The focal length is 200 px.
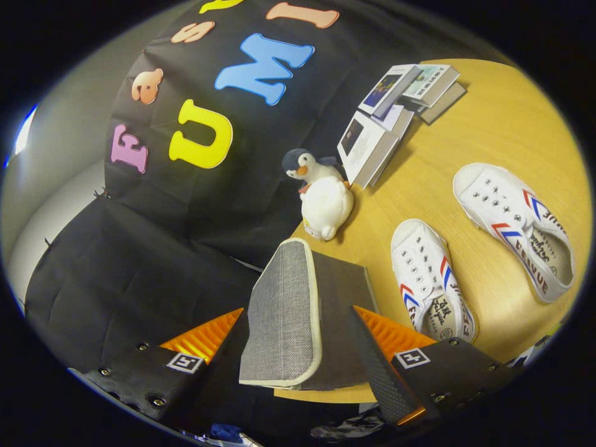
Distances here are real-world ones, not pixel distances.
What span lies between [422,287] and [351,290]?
0.417 feet

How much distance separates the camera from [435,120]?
1.052 ft

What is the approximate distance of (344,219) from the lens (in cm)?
50.7

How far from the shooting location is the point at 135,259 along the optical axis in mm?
766

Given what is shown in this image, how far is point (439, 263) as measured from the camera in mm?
186

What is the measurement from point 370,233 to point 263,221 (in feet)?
2.203

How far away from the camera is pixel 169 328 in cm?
64.0

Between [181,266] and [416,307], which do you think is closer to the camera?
[416,307]

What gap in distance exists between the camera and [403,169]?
1.289 feet

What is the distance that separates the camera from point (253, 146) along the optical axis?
775 mm

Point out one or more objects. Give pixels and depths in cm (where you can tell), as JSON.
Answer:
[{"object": "wooden worktop", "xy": [489, 130]}, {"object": "penguin plush", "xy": [323, 171], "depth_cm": 59.0}, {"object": "grey fabric storage box", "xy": [340, 323]}]

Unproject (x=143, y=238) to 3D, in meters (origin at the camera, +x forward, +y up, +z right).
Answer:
(0.877, -0.085, -0.839)

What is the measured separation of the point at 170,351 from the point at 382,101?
59.9 cm

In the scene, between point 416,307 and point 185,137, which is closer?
point 416,307

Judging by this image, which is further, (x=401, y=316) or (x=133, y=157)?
(x=133, y=157)

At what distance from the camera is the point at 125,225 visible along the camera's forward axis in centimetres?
84.8

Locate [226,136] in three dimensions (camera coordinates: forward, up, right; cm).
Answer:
(74.3, 42.1, -29.7)

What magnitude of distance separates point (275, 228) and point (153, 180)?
2.404ft
